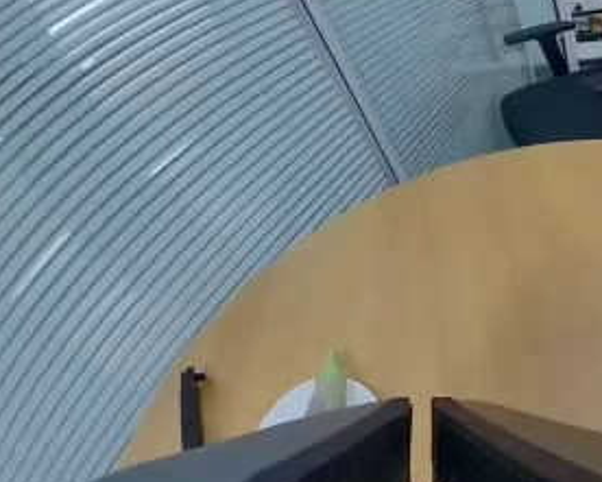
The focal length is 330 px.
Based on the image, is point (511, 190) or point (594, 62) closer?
point (511, 190)

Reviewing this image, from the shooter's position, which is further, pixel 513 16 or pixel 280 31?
pixel 513 16

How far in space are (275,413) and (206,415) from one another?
128 mm

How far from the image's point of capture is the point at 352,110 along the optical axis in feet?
2.308

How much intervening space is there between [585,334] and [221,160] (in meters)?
0.575

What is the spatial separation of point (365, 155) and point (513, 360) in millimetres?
610

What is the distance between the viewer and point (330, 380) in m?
0.304

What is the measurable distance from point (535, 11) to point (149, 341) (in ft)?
6.781

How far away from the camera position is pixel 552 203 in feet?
0.954

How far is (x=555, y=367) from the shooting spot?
0.628 feet

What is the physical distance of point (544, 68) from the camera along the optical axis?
49.86 inches

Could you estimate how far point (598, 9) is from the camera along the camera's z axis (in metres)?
1.325

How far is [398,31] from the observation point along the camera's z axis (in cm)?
72.7

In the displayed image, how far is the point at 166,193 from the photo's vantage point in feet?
1.779

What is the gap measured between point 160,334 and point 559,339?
566mm

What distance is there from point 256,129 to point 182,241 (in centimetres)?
23.2

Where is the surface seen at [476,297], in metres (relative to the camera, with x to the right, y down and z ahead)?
(0.165, 0.057, 0.282)

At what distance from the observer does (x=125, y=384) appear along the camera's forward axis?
0.527 metres

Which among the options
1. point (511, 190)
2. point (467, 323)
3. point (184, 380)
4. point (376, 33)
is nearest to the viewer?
point (467, 323)

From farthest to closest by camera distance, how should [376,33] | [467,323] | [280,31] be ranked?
[376,33], [280,31], [467,323]

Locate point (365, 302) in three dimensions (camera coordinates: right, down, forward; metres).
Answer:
(0.072, 0.071, 0.376)

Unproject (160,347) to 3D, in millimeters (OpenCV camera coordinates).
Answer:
(-240, 174, 557)
